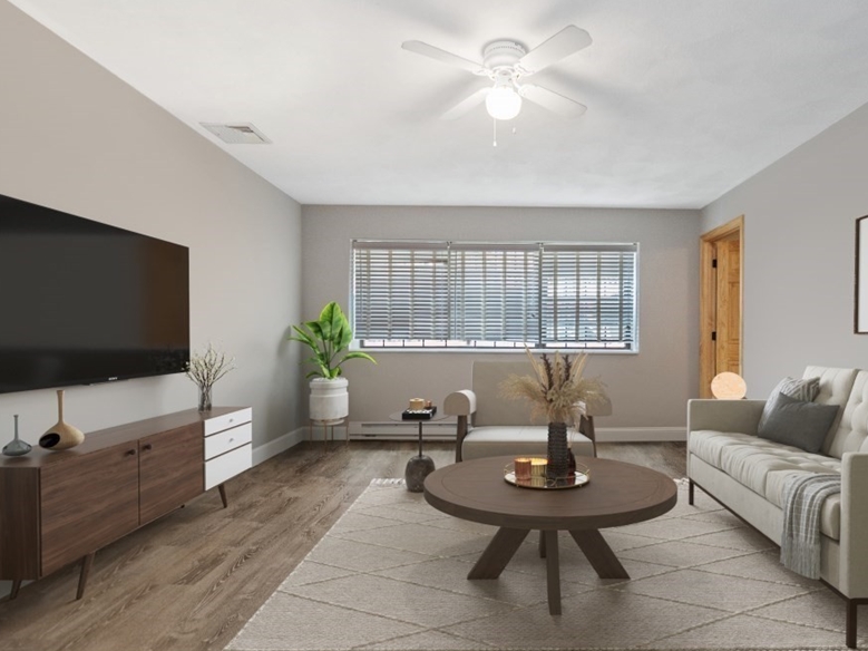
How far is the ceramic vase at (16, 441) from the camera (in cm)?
242.0
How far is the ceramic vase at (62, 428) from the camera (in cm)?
254.7
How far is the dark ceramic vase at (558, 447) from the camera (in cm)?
272.1
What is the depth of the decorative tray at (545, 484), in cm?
265.6
